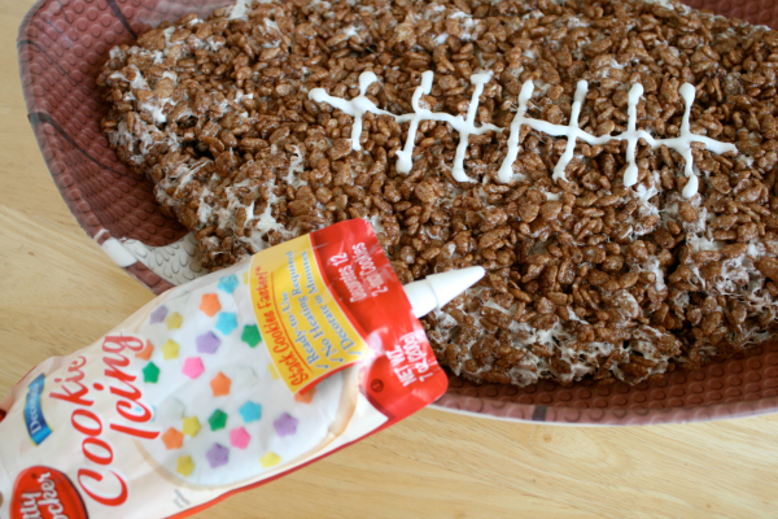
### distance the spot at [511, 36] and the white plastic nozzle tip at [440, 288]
15.8 cm

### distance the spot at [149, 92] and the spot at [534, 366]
19.8 cm

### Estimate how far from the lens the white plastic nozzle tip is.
24.1 cm

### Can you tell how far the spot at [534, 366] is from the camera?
29.9 cm

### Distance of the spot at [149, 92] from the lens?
33.8 cm

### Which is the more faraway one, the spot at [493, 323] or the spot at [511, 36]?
the spot at [511, 36]

